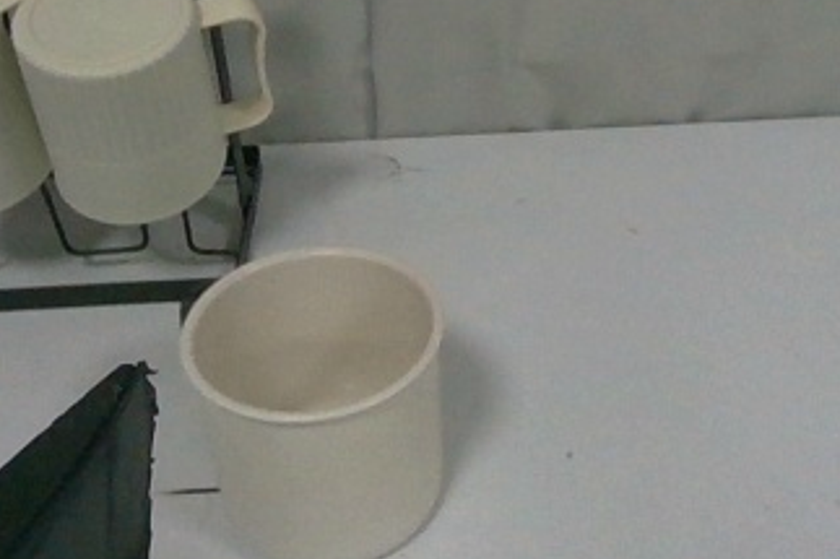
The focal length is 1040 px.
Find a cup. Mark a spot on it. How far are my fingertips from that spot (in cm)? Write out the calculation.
Where the fingertips would meet: pixel (532, 370), depth ≈ 10.0 cm
Cup: pixel (308, 352), depth ≈ 44.4 cm
Forward = object depth - fingertip depth = 44.4 - 10.0 = 34.4 cm
Right of the fingertips ≈ -6.9 cm
Down from the fingertips ≈ 7.0 cm
Distance = √(forward² + right² + down²) = √(34.4² + (-6.9)² + 7.0²) = 35.8 cm
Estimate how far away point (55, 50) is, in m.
0.423
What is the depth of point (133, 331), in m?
0.511
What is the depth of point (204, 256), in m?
0.552
